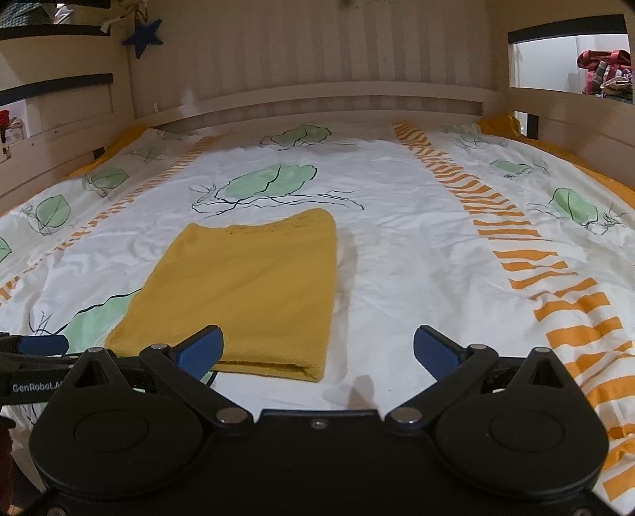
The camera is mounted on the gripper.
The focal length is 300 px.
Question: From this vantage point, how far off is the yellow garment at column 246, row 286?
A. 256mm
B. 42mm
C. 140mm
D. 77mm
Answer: A

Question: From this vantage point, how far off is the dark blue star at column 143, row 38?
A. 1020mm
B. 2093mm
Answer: A

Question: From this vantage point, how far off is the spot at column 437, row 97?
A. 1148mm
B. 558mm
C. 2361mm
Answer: A

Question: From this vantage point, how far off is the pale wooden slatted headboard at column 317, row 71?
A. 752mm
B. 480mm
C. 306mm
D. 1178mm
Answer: D

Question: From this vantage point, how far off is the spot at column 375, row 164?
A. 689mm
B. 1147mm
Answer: A

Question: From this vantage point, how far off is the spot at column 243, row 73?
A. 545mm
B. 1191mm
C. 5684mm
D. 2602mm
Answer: B

